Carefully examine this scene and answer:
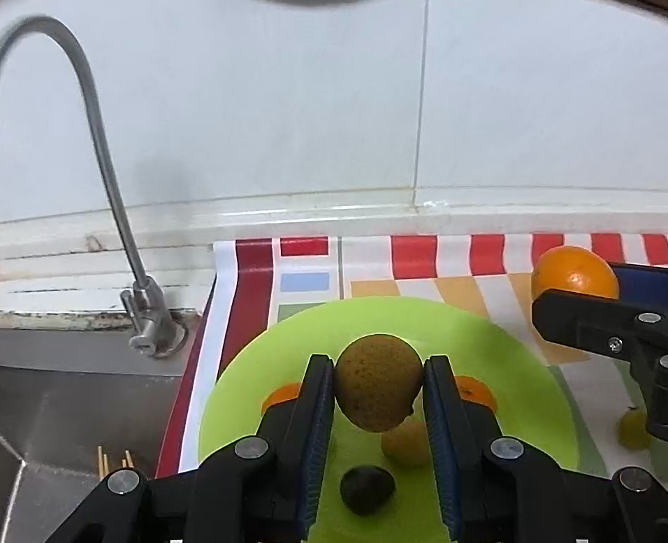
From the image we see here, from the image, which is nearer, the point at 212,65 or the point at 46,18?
the point at 46,18

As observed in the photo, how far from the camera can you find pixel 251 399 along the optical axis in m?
0.254

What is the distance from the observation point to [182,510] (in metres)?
0.066

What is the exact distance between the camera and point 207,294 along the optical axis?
1.184 ft

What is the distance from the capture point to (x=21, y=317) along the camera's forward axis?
34.9 centimetres

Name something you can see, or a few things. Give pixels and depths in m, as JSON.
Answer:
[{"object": "pale yellow fruit", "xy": [406, 443], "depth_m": 0.214}, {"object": "brownish round fruit", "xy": [380, 379], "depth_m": 0.109}, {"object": "lime-green plate", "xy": [516, 372], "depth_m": 0.258}, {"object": "dark fruit", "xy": [367, 490], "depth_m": 0.194}]

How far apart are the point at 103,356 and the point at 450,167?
13.42 inches

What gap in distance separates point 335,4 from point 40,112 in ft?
0.894

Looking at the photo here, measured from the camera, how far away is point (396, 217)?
36.7 cm

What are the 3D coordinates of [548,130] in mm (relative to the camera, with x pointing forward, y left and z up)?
(332, -189, 126)

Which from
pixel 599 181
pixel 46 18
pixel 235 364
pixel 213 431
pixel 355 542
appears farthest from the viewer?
pixel 599 181

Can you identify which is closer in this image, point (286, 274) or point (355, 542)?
point (355, 542)

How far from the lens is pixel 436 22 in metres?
0.277

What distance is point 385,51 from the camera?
0.958 feet

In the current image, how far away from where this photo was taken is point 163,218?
1.206 ft

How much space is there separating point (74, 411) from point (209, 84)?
277mm

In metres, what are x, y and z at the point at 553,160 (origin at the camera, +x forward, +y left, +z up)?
(0.350, -0.202, 0.103)

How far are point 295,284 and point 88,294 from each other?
0.676 feet
